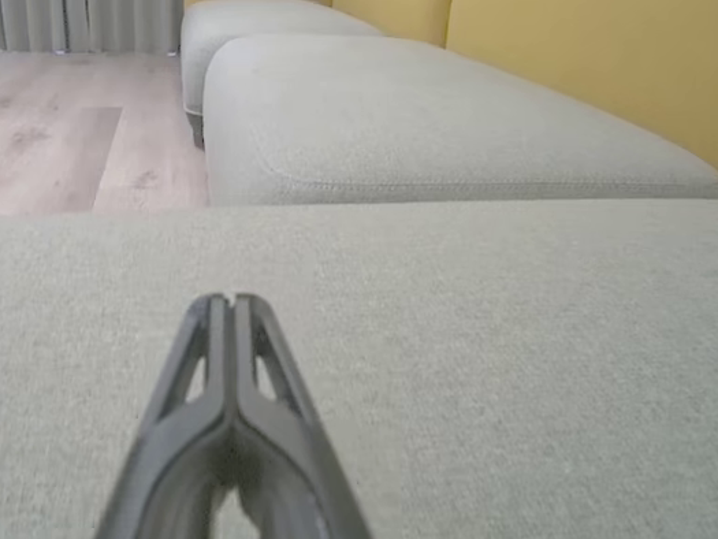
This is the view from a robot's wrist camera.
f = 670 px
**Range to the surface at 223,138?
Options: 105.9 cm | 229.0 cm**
105.9 cm

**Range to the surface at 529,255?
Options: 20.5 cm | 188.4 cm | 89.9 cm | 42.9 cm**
42.9 cm

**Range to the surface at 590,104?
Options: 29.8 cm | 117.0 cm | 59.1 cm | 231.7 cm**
117.0 cm

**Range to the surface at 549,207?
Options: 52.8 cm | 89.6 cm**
52.8 cm

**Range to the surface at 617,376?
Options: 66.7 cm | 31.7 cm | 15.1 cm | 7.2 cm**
31.7 cm

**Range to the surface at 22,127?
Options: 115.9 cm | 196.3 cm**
196.3 cm

